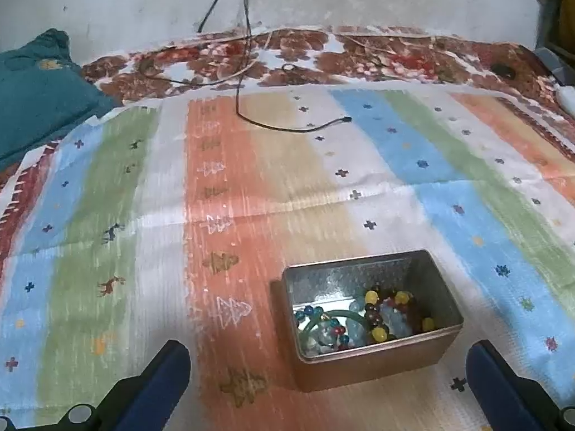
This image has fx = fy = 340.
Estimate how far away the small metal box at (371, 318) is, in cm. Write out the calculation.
Physical size ~ 10.8 cm
Endpoints: (359, 257), (383, 376)
Size in the image = sqrt((383 - 359)**2 + (376 - 257)**2) = 121 px
Depth = focal length * physical size / size in the image = 340 * 10.8 / 121 = 30.3 cm
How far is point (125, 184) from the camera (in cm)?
44.7
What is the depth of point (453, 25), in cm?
99.8
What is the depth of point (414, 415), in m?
0.264
